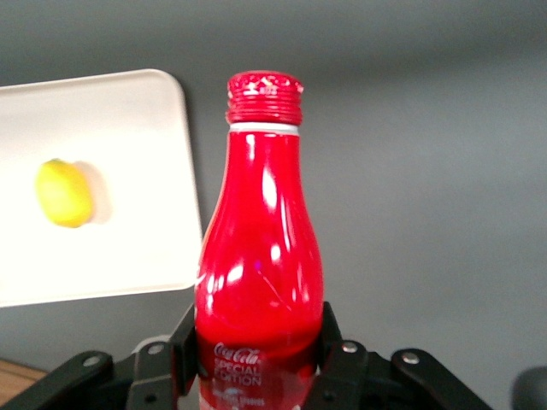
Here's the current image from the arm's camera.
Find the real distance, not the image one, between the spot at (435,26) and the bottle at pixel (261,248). The distance of the spot at (435,26) from the bottle at pixel (261,248) is about 40.1 centimeters.
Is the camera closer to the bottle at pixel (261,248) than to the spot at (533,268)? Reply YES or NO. YES
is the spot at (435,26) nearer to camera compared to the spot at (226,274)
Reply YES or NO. NO
